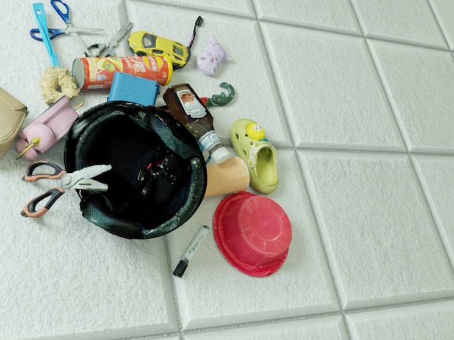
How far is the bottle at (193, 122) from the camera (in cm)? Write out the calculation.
Edge pixels: (170, 87), (228, 159)
Physical span parallel to the image plane: about 19.8 cm
Span in the image = sqrt((228 - 170)^2 + (159 - 87)^2) = 92 px
Focal length: about 560 px
Distance = focal length * physical span / span in the image = 560 * 19.8 / 92 = 120.5 cm
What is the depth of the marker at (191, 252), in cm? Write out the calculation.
Edge pixels: (206, 225), (175, 276)
Physical span parallel to the image plane: about 12.1 cm
Span in the image = sqrt((206 - 175)^2 + (276 - 225)^2) = 60 px
Distance = focal length * physical span / span in the image = 560 * 12.1 / 60 = 112.9 cm
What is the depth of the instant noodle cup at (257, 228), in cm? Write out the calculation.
Edge pixels: (250, 192), (250, 275)
Physical span parallel to the image plane: about 17.9 cm
Span in the image = 275 - 192 = 83 px
Distance = focal length * physical span / span in the image = 560 * 17.9 / 83 = 120.8 cm
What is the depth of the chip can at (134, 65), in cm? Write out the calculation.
Edge pixels: (71, 73), (172, 70)
Physical span parallel to the image plane: about 22.2 cm
Span in the image = sqrt((172 - 71)^2 + (73 - 70)^2) = 101 px
Distance = focal length * physical span / span in the image = 560 * 22.2 / 101 = 123.1 cm
